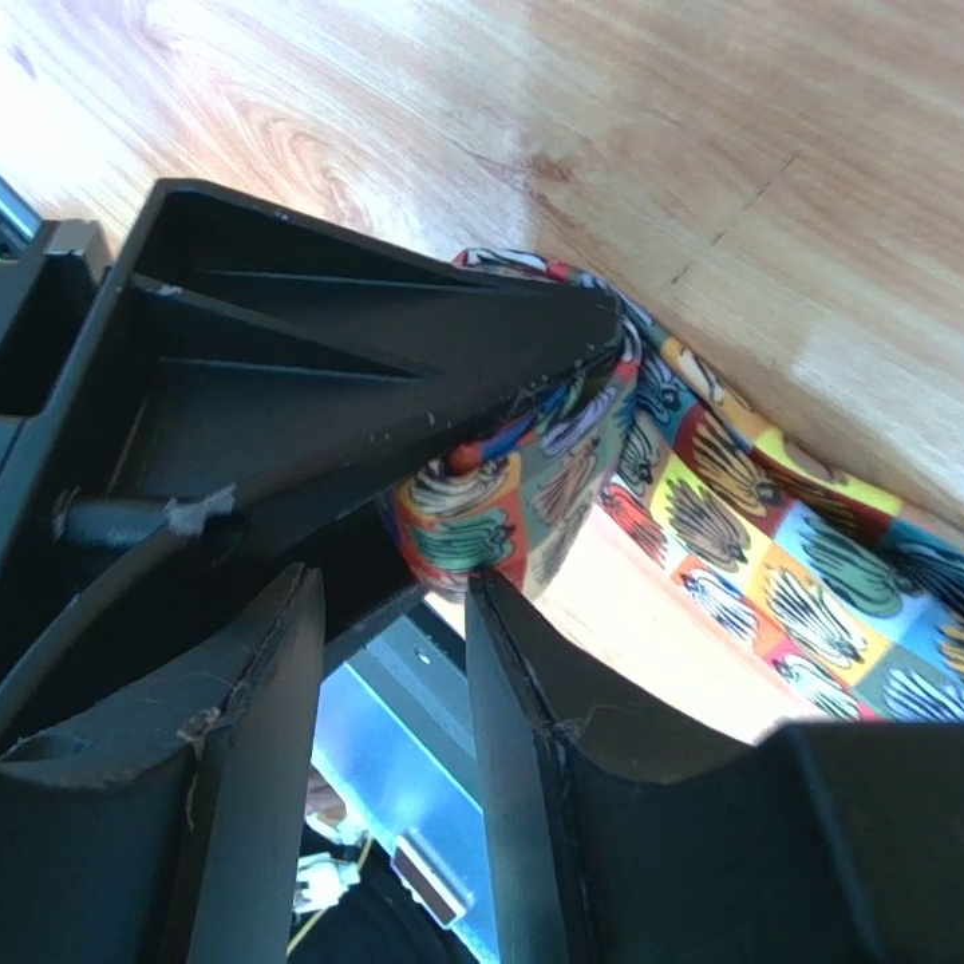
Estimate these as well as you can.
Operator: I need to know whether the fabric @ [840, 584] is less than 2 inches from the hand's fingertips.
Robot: No
